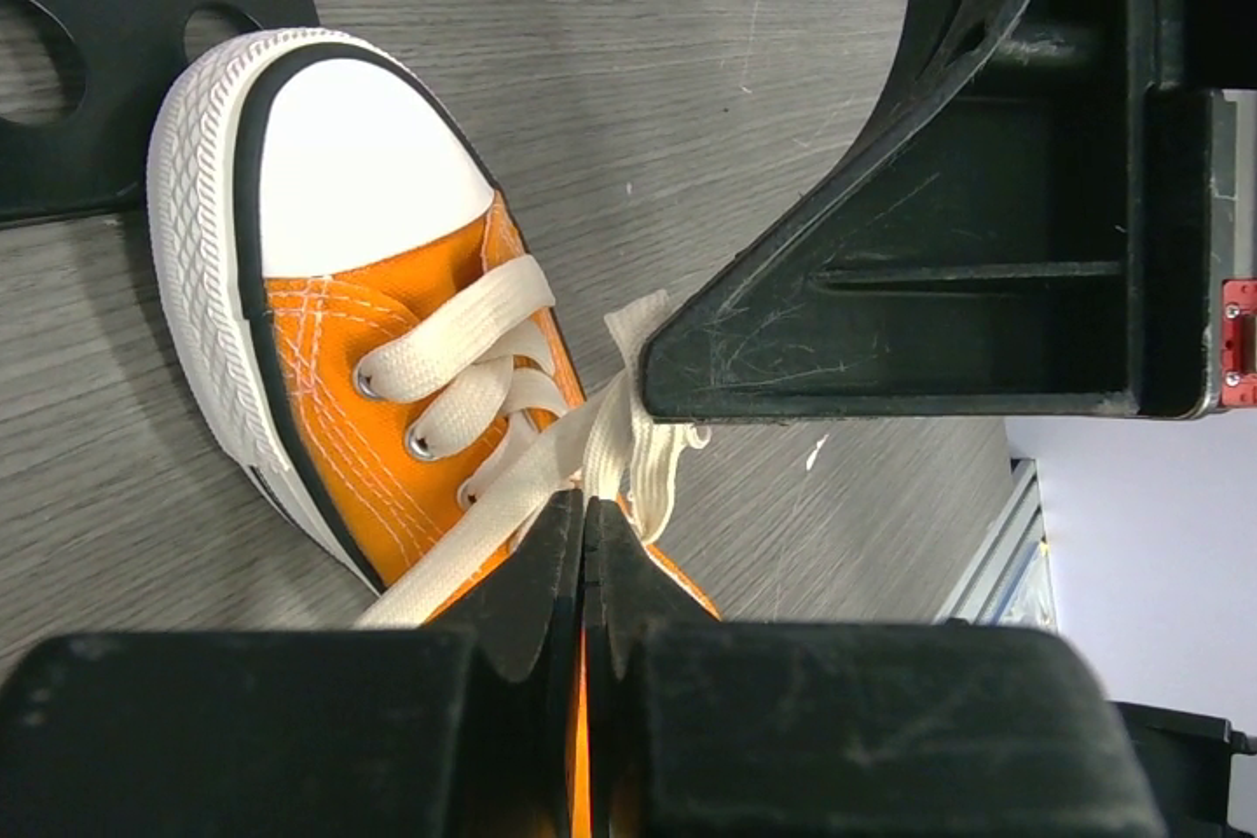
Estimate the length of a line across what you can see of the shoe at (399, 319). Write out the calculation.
Actual size ~ 8.2 cm
Edges: (229, 454), (516, 228)
Size in the image = sqrt((516 - 229)**2 + (454 - 228)**2) = 365 px
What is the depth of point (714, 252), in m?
0.30
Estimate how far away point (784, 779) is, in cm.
3.0
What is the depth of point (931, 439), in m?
0.47
